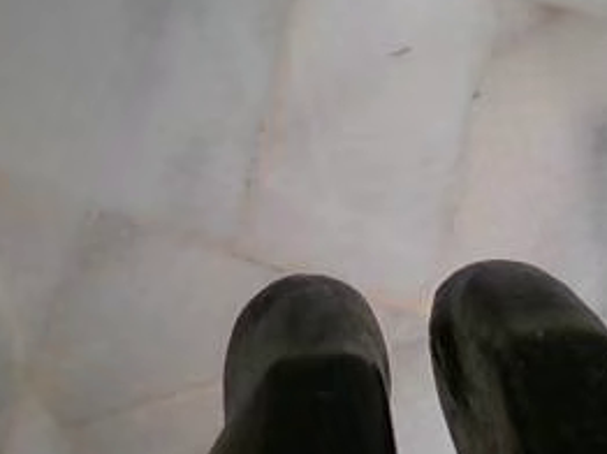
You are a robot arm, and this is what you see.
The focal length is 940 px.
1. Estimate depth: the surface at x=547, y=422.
The depth is 6.6 cm.
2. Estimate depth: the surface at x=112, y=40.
The depth is 74.6 cm.
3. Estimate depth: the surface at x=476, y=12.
The depth is 71.8 cm.
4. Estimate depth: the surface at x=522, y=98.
The depth is 69.7 cm.
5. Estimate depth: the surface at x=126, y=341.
The depth is 67.3 cm.
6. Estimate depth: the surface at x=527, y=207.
The depth is 67.9 cm.
